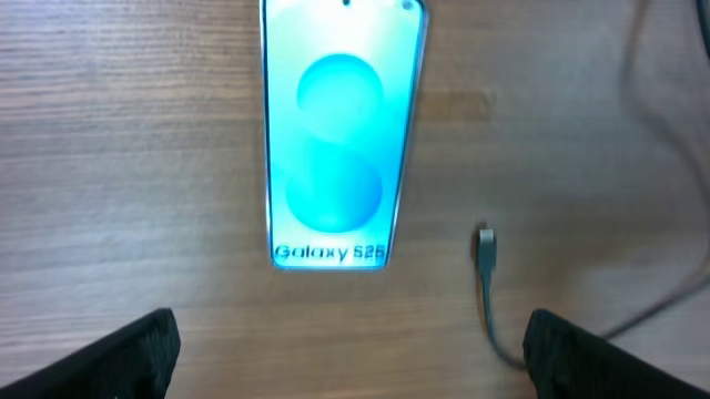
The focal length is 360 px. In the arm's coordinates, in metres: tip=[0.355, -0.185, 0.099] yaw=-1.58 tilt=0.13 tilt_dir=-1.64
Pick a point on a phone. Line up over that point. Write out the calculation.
Phone: at (336, 144)
Going straight down, the gripper lands at: (329, 177)
Error right in the picture ≈ 0.004 m
Error up in the picture ≈ 0.018 m
Picture right, in the arm's axes = (cos(yaw), sin(yaw)) = (cos(-1.58), sin(-1.58)) = (-0.009, -1.000)
Picture up, in the arm's axes = (-sin(yaw), cos(yaw)) = (1.000, -0.009)
Move = error right · picture right + error up · picture up = 0.004 · (-0.009, -1.000) + 0.018 · (1.000, -0.009) = (0.018, -0.004) m
Target = tip + move = (0.355, -0.185) + (0.018, -0.004) = (0.373, -0.189) m
Length of the move = √(0.018² + (-0.004)²) = 0.018 m
Lined up before the move (within 0.02 m)? 0.018 < 0.02, so yes
